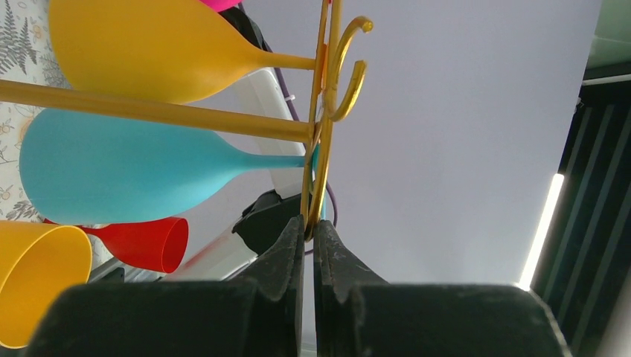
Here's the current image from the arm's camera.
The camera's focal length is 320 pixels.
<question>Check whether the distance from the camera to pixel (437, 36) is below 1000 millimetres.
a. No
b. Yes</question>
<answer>b. Yes</answer>
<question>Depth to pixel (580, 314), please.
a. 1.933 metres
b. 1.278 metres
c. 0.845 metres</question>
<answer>a. 1.933 metres</answer>
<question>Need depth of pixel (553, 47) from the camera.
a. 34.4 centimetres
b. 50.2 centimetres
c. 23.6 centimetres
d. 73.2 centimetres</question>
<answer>d. 73.2 centimetres</answer>
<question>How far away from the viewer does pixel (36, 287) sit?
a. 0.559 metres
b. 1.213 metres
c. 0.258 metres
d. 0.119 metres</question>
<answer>c. 0.258 metres</answer>
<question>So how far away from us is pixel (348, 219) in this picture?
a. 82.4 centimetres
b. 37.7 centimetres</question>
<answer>a. 82.4 centimetres</answer>
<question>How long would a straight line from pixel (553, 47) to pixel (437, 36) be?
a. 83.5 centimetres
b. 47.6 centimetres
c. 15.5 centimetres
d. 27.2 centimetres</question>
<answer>d. 27.2 centimetres</answer>
